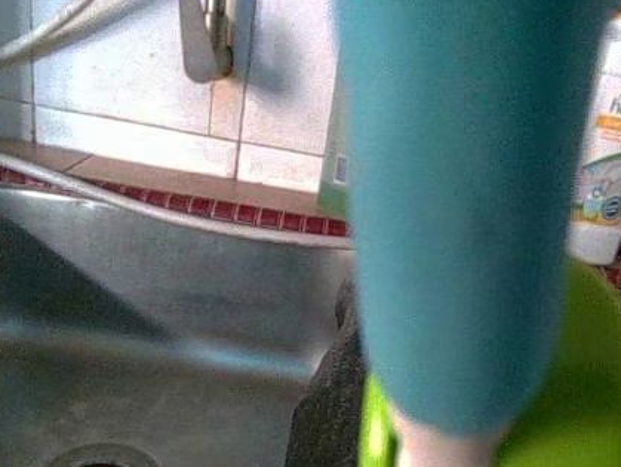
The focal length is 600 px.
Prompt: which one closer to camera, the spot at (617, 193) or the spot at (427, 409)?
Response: the spot at (427, 409)

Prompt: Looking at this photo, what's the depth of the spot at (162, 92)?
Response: approx. 21.9 inches

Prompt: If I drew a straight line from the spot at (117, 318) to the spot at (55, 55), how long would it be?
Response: approx. 9.4 inches

